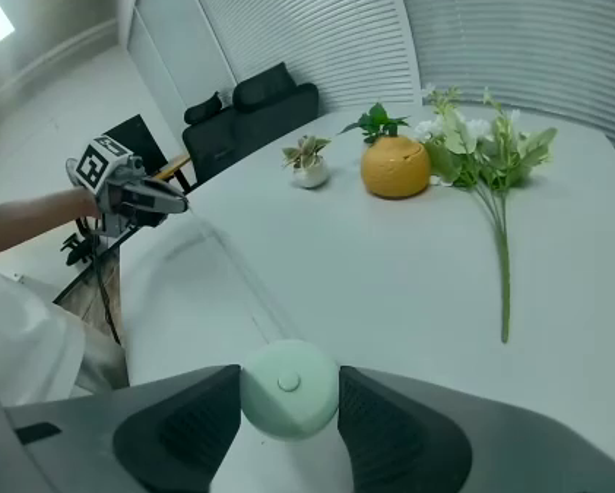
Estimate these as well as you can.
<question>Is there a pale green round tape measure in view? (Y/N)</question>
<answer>Y.</answer>
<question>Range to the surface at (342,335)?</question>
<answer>~17.9 cm.</answer>
